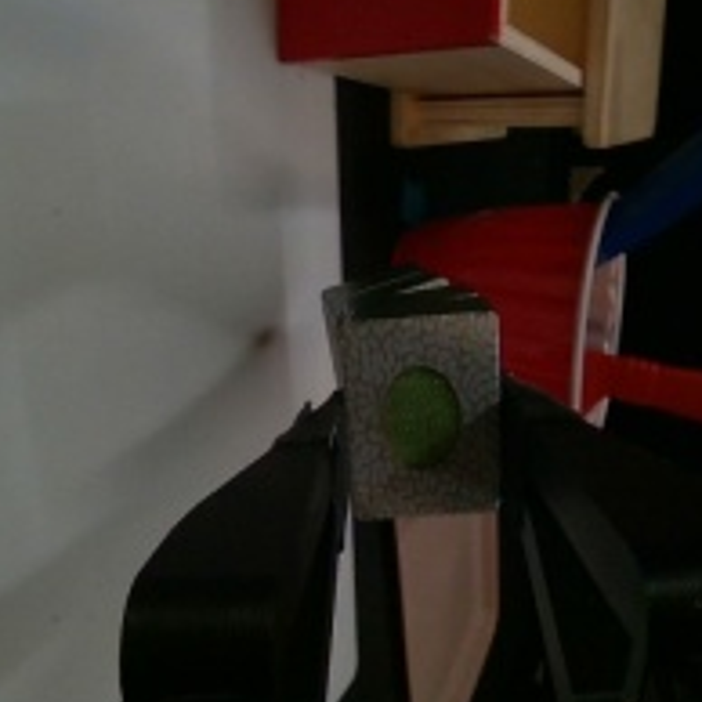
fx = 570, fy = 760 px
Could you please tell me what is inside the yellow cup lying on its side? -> The cup is actually red rather than yellow, and red and blue objects are sticking out of it.
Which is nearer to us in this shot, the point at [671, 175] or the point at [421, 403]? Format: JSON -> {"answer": "point at [421, 403]"}
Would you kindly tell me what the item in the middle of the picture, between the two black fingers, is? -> It looks like a toy sushi piece, with a speckled grey face and a green oval at its centre.
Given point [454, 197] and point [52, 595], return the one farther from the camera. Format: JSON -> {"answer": "point [454, 197]"}
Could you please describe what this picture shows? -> A black gripper holds a small speckled block with a green oval on its face, in front of a red cup, a pink tray, a red and wooden box and a pale surface on the left.
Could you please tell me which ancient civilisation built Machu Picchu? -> Machu Picchu was built by the Inca civilisation in the fifteenth century.
